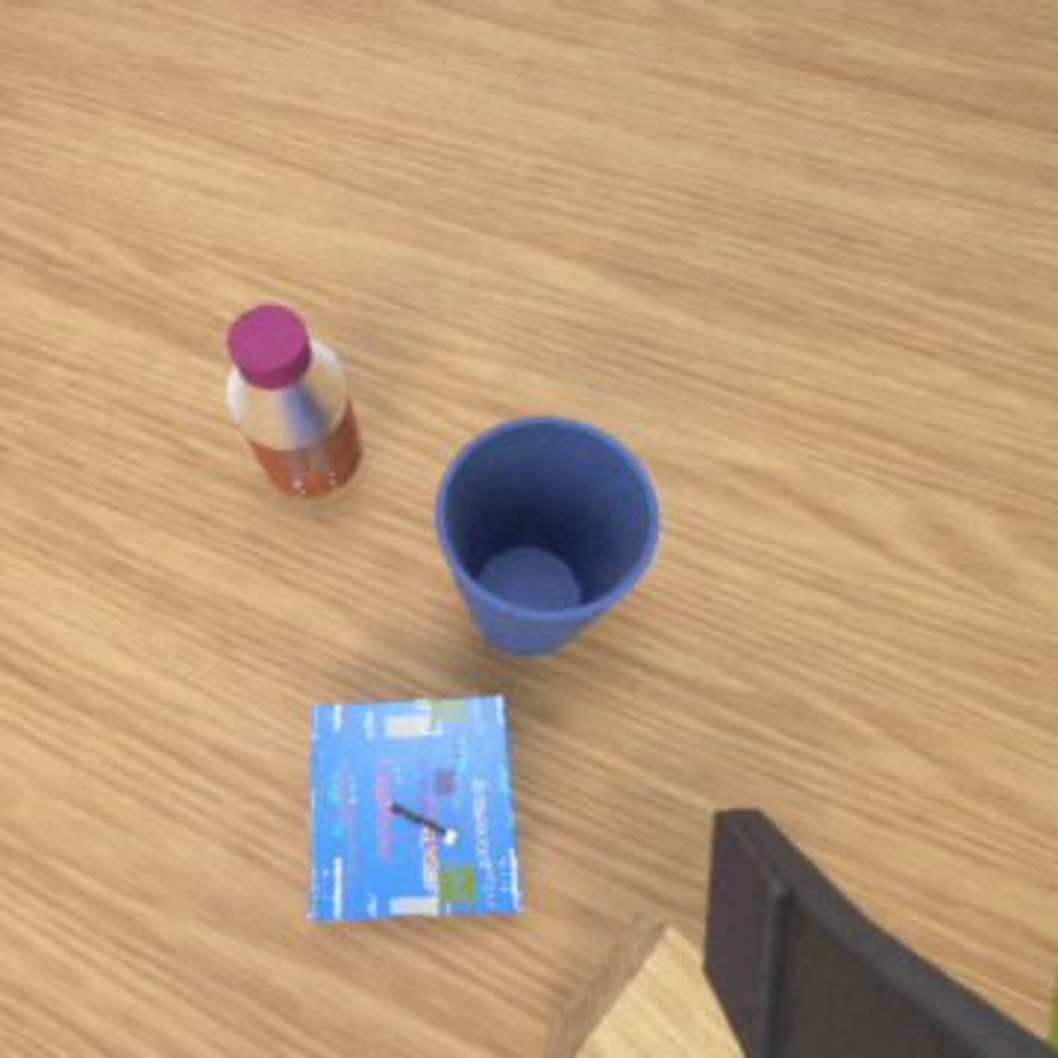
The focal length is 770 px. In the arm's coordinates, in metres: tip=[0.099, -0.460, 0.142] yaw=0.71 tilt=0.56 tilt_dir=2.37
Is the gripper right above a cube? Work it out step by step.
Cube: pixel (645, 1003)
Spot straight below the gripper: (427, 865)
Gap right in the image ≈ 0.069 m
Gap up in the image ≈ -0.037 m
Image right, in the arm's axes = (cos(yaw), sin(yaw)) = (cos(0.71), sin(0.71)) = (0.758, 0.652)
Image up, in the arm's axes = (-sin(yaw), cos(yaw)) = (-0.652, 0.758)
Move = gap right × image right + gap up × image up = 0.069 × (0.758, 0.652) + (-0.037) × (-0.652, 0.758) = (0.076, 0.017) m
New position = tip + move = (0.099, -0.460) + (0.076, 0.017) = (0.175, -0.443) m
Length of the move = √(0.076² + 0.017²) = 0.078 m
Lined up (within 0.02 m)? 0.078 ≥ 0.02, so no
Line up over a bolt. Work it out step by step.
Bolt: pixel (421, 821)
Spot straight below the gripper: (427, 865)
Gap right in the image ≈ -0.002 m
Gap up in the image ≈ 0.016 m
Image right, in the arm's axes = (cos(yaw), sin(yaw)) = (cos(0.71), sin(0.71)) = (0.758, 0.652)
Image up, in the arm's axes = (-sin(yaw), cos(yaw)) = (-0.652, 0.758)
Move = gap right × image right + gap up × image up = -0.002 × (0.758, 0.652) + 0.016 × (-0.652, 0.758) = (-0.012, 0.011) m
New position = tip + move = (0.099, -0.460) + (-0.012, 0.011) = (0.087, -0.449) m
Length of the move = √((-0.012)² + 0.011²) = 0.016 m
Lined up before the move (within 0.02 m)? 0.016 < 0.02, so yes
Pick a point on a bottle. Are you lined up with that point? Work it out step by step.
Bottle: pixel (295, 409)
Spot straight below the gripper: (427, 865)
Gap right in the image ≈ -0.049 m
Gap up in the image ≈ 0.164 m
Image right, in the arm's axes = (cos(yaw), sin(yaw)) = (cos(0.71), sin(0.71)) = (0.758, 0.652)
Image up, in the arm's axes = (-sin(yaw), cos(yaw)) = (-0.652, 0.758)
Move = gap right × image right + gap up × image up = -0.049 × (0.758, 0.652) + 0.164 × (-0.652, 0.758) = (-0.144, 0.092) m
New position = tip + move = (0.099, -0.460) + (-0.144, 0.092) = (-0.045, -0.368) m
Length of the move = √((-0.144)² + 0.092²) = 0.171 m
Lined up (within 0.02 m)? 0.171 ≥ 0.02, so no
